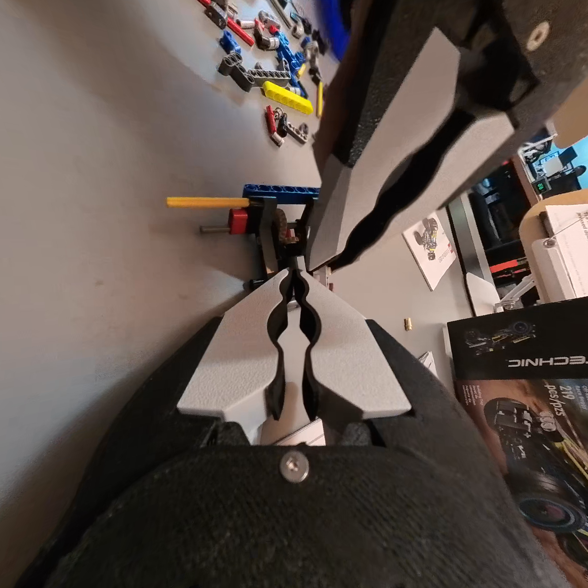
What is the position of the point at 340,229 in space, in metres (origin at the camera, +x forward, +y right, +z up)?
(0.115, 0.022, 0.030)

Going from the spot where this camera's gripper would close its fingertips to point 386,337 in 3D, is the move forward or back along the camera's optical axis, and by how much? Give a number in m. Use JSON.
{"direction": "back", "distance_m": 0.066}

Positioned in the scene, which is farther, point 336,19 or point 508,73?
point 336,19

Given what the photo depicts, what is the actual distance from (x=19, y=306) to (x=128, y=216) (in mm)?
54

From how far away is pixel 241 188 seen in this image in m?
0.163

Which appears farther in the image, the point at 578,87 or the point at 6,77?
the point at 578,87

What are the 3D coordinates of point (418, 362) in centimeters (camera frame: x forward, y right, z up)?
(7.7, 3.9, -2.1)

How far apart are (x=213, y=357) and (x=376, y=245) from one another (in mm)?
99

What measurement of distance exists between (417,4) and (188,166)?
0.123m

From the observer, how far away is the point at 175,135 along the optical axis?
144mm

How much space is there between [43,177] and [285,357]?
0.453 feet

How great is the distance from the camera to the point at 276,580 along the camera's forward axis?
3.7 centimetres

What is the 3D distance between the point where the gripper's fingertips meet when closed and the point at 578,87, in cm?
214.1

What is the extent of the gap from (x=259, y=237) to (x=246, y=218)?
0.046ft

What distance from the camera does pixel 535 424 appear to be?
21.7 cm

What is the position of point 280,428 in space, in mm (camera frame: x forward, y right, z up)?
(135, -7, -73)

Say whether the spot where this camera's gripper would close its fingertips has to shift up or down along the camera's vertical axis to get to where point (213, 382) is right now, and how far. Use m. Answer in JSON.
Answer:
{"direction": "down", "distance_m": 0.040}

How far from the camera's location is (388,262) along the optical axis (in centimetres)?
26.1

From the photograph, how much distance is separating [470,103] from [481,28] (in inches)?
1.34

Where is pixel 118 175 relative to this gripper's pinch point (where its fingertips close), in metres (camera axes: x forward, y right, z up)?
(-0.034, -0.084, 0.043)

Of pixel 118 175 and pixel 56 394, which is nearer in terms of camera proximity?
pixel 56 394

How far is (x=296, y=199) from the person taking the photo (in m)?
0.144

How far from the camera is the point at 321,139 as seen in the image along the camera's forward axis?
112 millimetres

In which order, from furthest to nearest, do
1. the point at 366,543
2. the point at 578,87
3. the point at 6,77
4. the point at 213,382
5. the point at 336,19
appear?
1. the point at 578,87
2. the point at 336,19
3. the point at 6,77
4. the point at 213,382
5. the point at 366,543

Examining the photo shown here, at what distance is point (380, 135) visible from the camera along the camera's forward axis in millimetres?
86

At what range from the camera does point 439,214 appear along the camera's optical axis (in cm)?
40.8

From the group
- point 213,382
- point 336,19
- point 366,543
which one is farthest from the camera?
point 336,19
